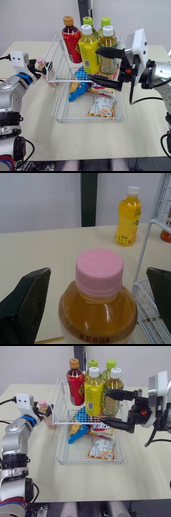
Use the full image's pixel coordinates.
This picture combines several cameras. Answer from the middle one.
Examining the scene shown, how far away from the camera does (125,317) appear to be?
88 millimetres

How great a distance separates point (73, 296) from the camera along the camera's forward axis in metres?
0.094

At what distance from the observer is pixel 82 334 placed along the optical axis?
0.084 meters

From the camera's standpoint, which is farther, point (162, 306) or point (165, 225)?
point (165, 225)

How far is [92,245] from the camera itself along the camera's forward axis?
1.397 feet

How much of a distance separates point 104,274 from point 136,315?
0.048m

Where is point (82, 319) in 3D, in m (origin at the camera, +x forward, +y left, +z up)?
(0.085, 0.002, -0.037)

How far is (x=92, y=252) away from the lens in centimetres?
8.5

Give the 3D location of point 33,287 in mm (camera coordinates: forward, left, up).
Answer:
(70, 26, -15)

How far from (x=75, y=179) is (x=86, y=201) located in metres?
0.101

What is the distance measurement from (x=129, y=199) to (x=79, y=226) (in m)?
0.365

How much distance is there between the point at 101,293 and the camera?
0.076 metres

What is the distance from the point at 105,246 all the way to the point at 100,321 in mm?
352

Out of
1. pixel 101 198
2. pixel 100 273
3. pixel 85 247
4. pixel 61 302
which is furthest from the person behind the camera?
pixel 101 198

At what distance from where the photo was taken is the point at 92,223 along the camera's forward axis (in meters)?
0.685

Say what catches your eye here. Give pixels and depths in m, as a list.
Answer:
- yellow bottle (127, 217): 0.376 m

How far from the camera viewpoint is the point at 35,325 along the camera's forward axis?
71 mm

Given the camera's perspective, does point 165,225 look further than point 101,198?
No
